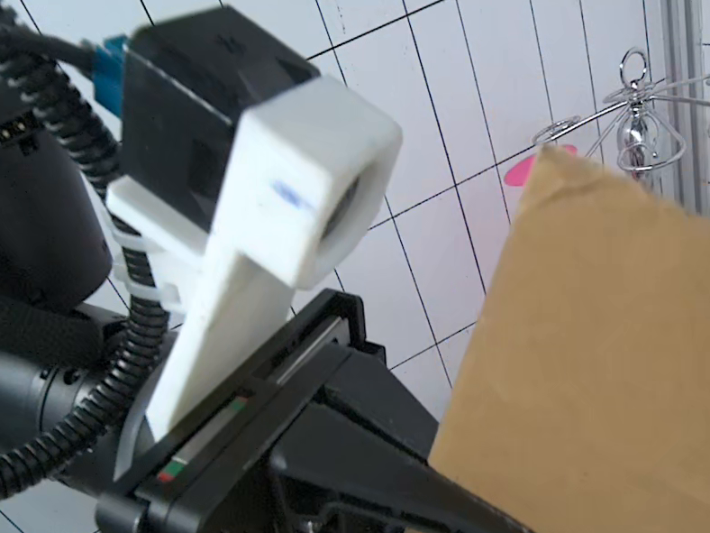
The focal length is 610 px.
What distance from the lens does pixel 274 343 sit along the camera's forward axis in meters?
0.183

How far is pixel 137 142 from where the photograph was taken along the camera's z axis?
5.26 inches

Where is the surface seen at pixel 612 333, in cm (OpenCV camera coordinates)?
(5.2, 1.2, 11.4)

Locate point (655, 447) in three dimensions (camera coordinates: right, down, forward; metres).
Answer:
(0.065, 0.036, 0.118)

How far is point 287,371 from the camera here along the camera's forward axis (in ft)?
0.591

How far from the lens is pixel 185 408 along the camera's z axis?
159 millimetres

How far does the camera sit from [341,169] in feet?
0.382

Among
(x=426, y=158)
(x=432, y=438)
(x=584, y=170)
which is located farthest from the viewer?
(x=426, y=158)

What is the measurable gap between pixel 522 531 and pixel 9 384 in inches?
6.66

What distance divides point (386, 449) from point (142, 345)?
73 millimetres

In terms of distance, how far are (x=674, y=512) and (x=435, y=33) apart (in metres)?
0.593

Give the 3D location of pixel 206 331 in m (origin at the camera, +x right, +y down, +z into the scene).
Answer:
(-0.032, 0.015, 0.142)

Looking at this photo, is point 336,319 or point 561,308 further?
point 336,319

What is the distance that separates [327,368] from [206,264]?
0.054m

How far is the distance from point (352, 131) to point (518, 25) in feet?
2.002

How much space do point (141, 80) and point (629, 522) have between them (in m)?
0.134

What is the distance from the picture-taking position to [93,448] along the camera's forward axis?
191mm

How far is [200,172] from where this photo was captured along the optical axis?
0.128 m

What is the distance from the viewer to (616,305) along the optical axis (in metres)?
0.112

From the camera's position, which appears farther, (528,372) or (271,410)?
(271,410)

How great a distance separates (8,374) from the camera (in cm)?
21.3

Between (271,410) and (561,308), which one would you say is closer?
(561,308)

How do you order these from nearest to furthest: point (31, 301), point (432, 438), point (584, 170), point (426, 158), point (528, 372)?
point (584, 170)
point (528, 372)
point (432, 438)
point (31, 301)
point (426, 158)
